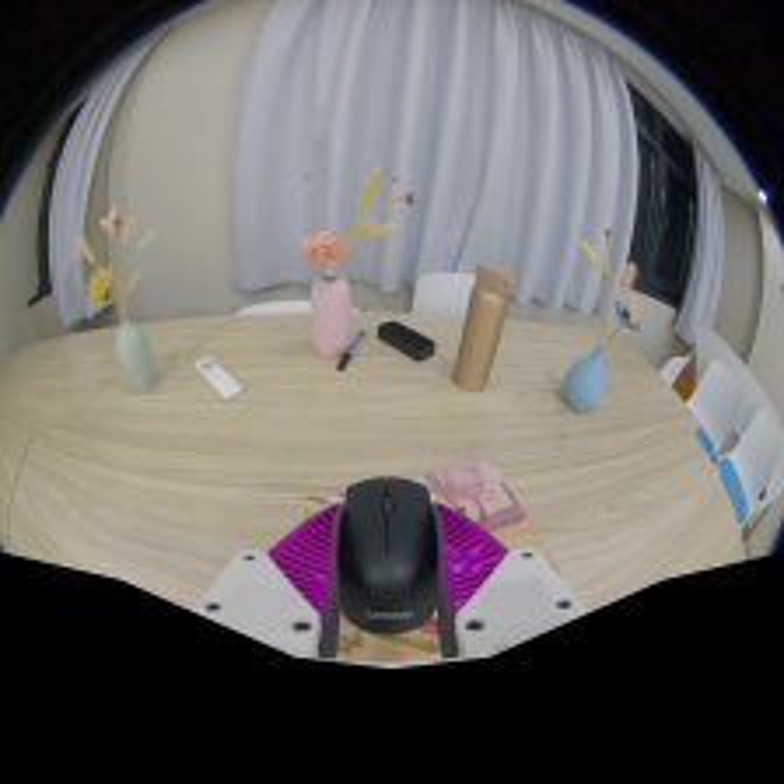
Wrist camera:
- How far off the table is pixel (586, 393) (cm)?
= 5.4
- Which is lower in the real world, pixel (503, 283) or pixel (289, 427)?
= pixel (289, 427)
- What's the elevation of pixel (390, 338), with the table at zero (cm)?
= 1.8
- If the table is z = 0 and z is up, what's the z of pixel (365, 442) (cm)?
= 0.0
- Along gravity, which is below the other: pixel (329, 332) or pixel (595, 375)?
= pixel (329, 332)
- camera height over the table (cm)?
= 30.4
